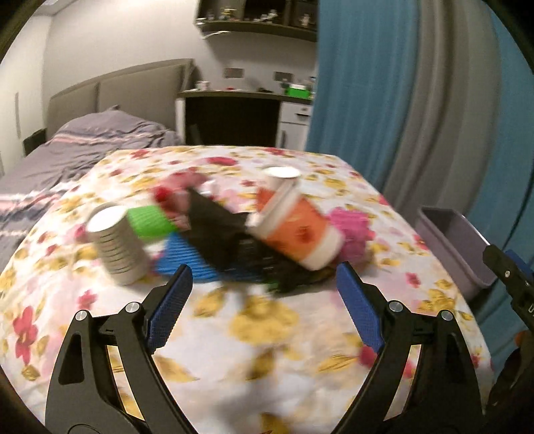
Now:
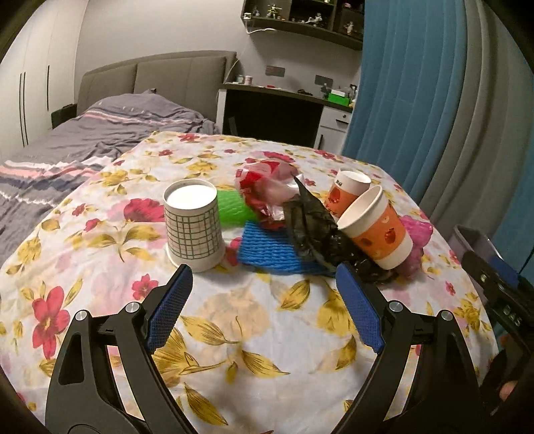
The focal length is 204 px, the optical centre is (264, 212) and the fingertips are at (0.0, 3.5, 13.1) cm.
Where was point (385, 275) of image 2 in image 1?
[320, 276]
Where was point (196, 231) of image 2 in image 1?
[111, 249]
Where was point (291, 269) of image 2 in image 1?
[208, 277]
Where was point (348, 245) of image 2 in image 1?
[261, 248]
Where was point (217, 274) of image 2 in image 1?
[143, 286]
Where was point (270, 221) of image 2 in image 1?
[185, 231]
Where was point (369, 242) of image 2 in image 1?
[282, 243]
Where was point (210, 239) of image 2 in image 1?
[127, 254]
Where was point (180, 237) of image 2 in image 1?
[103, 255]
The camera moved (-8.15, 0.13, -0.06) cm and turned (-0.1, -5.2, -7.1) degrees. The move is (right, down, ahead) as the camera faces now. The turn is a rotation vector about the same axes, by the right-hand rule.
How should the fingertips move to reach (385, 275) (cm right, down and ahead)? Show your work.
Same point in image 1: (320, 276)
Lens distortion: too large to triangulate
Depth by eye ≈ 21.2 cm
Right of the camera ≈ 15.2 cm
Down from the camera ≈ 7.9 cm
Offset = (right, down, depth) − fingertips = (15.2, 7.9, 21.2) − (0.0, 3.5, 13.1) = (15.2, 4.4, 8.1) cm
Would closing now pinch that exact spot? no
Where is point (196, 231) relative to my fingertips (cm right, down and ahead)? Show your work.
Same point in image 1: (111, 249)
Lens distortion: too large to triangulate
Depth by eye ≈ 17.4 cm
Right of the camera ≈ -6.0 cm
Down from the camera ≈ 1.7 cm
Offset = (right, down, depth) − fingertips = (-6.0, 1.7, 17.4) − (0.0, 3.5, 13.1) = (-6.0, -1.8, 4.3) cm
Would closing now pinch that exact spot? no
